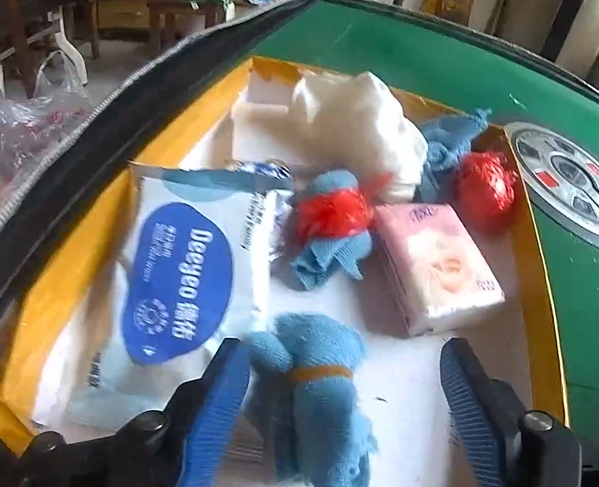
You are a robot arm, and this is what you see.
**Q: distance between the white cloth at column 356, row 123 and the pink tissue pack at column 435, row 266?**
0.103 meters.

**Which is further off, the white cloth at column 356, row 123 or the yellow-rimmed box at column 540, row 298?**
The white cloth.

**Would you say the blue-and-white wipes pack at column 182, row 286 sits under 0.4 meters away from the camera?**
Yes.

